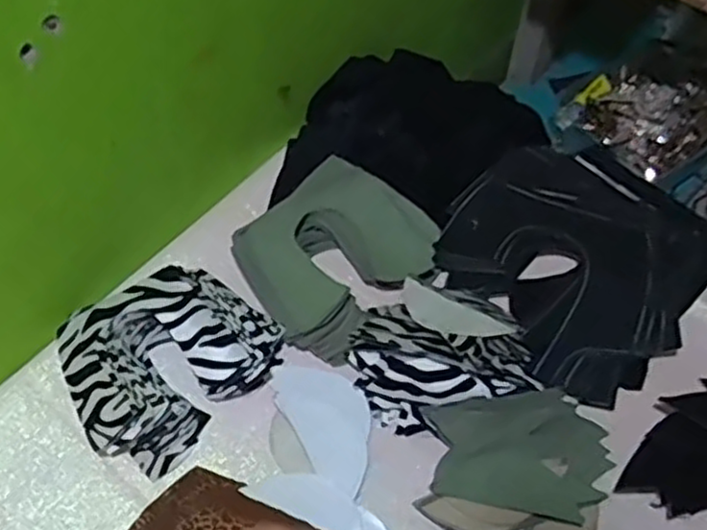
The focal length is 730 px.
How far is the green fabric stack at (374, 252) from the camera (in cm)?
67.2
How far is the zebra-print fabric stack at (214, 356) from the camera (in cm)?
64.0
